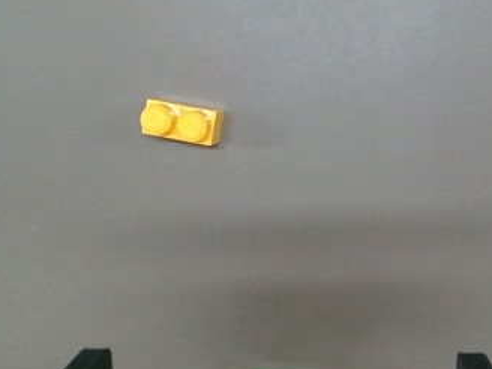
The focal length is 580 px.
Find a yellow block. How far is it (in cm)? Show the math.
Pixel: (191, 123)
Edge pixels: (141, 116), (221, 129)
Span in pixels = sqrt((221 - 141)^2 + (129 - 116)^2) = 81 px
Real span ≈ 6.9 cm
Depth = focal length * real span / span in pixels = 580 * 6.9 / 81 = 49.4 cm
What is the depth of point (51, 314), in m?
0.562
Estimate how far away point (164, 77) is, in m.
0.542
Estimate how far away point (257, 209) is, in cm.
55.0
